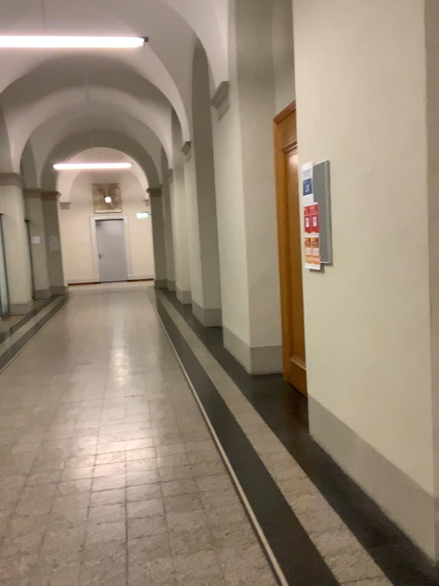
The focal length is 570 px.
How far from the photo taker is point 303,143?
12.0 ft

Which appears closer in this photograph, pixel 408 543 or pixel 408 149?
pixel 408 149

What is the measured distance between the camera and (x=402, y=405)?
256 centimetres

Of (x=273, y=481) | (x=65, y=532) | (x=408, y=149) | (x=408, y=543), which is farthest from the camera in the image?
(x=273, y=481)

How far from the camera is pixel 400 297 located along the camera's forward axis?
2.51 m

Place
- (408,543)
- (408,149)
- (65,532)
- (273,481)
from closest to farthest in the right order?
(408,149), (408,543), (65,532), (273,481)

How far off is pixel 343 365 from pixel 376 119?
54.2 inches

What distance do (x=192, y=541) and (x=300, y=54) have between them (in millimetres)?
2944

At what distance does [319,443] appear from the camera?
377 cm

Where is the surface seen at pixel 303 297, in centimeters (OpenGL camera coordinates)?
(60, -3, -406)

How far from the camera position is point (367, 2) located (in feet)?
8.65

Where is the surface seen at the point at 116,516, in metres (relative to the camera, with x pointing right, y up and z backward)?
(-0.53, -1.16, -2.98)

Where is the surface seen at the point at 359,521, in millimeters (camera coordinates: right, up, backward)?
(684, -1114, -2771)

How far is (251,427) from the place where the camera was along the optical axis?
13.8 ft

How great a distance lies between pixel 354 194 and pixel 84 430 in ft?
8.86

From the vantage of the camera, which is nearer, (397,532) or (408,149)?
(408,149)

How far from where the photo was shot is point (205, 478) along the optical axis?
337cm

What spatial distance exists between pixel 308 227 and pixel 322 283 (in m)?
0.39

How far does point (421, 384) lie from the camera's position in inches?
93.9

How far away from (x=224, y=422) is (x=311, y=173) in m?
2.01

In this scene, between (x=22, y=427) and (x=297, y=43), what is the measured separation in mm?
3456

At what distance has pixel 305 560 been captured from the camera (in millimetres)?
2476
